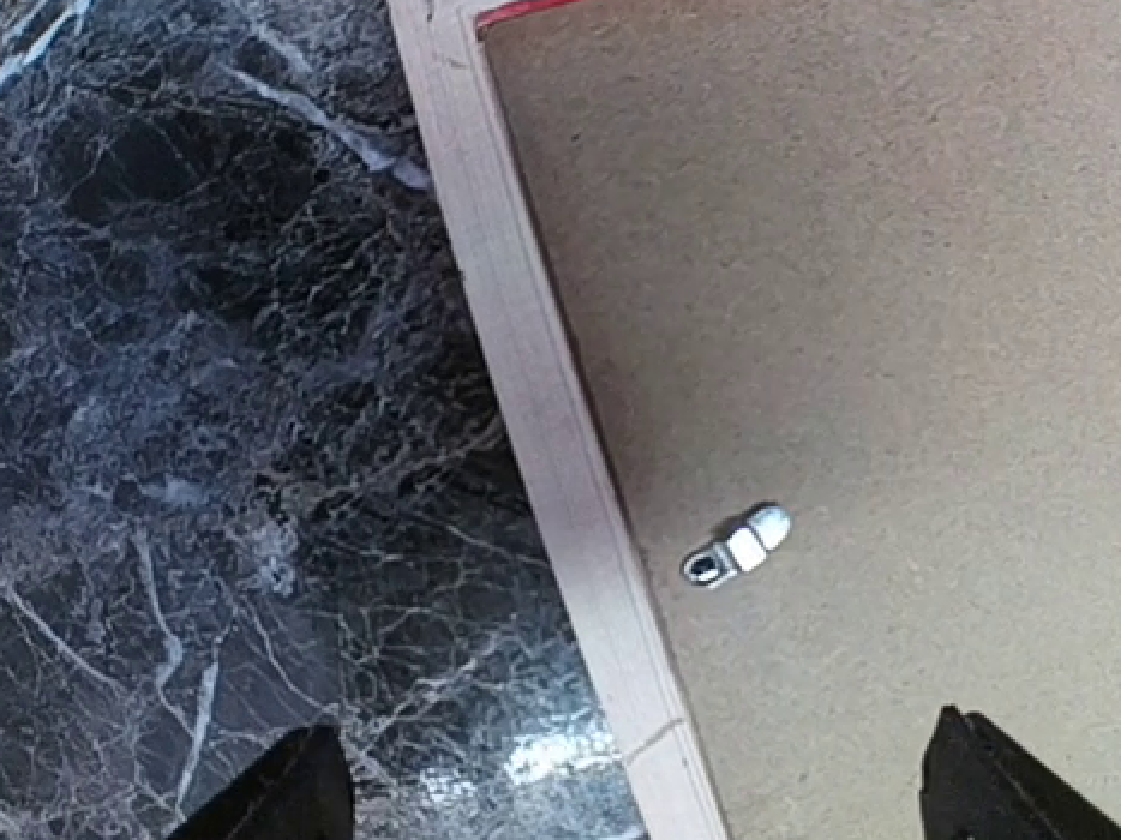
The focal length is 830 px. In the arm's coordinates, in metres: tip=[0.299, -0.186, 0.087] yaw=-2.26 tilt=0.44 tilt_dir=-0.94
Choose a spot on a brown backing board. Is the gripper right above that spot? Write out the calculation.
Brown backing board: pixel (1011, 279)
Going straight down, the gripper lands at: (602, 627)
Offset right in the image ~ 0.090 m
Offset up in the image ~ 0.065 m
Image right, in the arm's axes = (cos(yaw), sin(yaw)) = (cos(-2.26), sin(-2.26)) = (-0.636, -0.772)
Image up, in the arm's axes = (-sin(yaw), cos(yaw)) = (0.772, -0.636)
Move = offset right * image right + offset up * image up = 0.090 * (-0.636, -0.772) + 0.065 * (0.772, -0.636) = (-0.007, -0.111) m
Goal = tip + move = (0.299, -0.186) + (-0.007, -0.111) = (0.292, -0.297) m
Length of the move = sqrt((-0.007)**2 + (-0.111)**2) = 0.111 m
Lined up (within 0.02 m)? 0.111 >= 0.02, so no
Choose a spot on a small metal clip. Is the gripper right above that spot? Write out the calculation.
Small metal clip: pixel (733, 555)
Going straight down, the gripper lands at: (602, 627)
Offset right in the image ~ 0.027 m
Offset up in the image ~ 0.011 m
Image right, in the arm's axes = (cos(yaw), sin(yaw)) = (cos(-2.26), sin(-2.26)) = (-0.636, -0.772)
Image up, in the arm's axes = (-sin(yaw), cos(yaw)) = (0.772, -0.636)
Move = offset right * image right + offset up * image up = 0.027 * (-0.636, -0.772) + 0.011 * (0.772, -0.636) = (-0.009, -0.028) m
Goal = tip + move = (0.299, -0.186) + (-0.009, -0.028) = (0.290, -0.214) m
Length of the move = sqrt((-0.009)**2 + (-0.028)**2) = 0.029 m
Lined up (within 0.02 m)? 0.029 >= 0.02, so no
